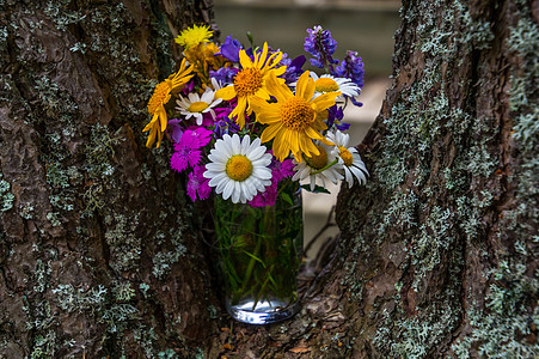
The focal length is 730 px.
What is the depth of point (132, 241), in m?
0.568
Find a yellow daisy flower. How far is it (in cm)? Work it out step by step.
Position in the image: (294, 117)
Endpoints: (282, 160), (304, 72)
Size in the image = √((304 − 282)² + (160 − 72)²) = 91 px
Physical size ≈ 6.2 cm
Depth = focal length × physical size / size in the image = 730 × 6.2 / 91 = 49.7 cm
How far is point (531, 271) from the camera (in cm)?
47.8
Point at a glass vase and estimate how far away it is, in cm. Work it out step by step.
Position in the image: (261, 255)
Endpoints: (257, 323), (282, 181)
Size in the image = √((282 − 257)² + (323 − 181)²) = 144 px
Physical size ≈ 11.4 cm
Depth = focal length × physical size / size in the image = 730 × 11.4 / 144 = 57.8 cm
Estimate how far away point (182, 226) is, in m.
0.601
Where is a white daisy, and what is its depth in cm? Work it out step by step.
Position in the image: (332, 85)
Endpoints: (292, 83), (360, 90)
Size in the image = √((360 − 292)² + (90 − 83)²) = 68 px
Physical size ≈ 5.0 cm
Depth = focal length × physical size / size in the image = 730 × 5.0 / 68 = 53.7 cm
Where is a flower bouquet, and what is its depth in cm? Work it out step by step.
Position in the image: (258, 152)
Endpoints: (251, 40), (265, 322)
Size in the image = √((265 − 251)² + (322 − 40)²) = 282 px
Physical size ≈ 20.8 cm
Depth = focal length × physical size / size in the image = 730 × 20.8 / 282 = 53.8 cm
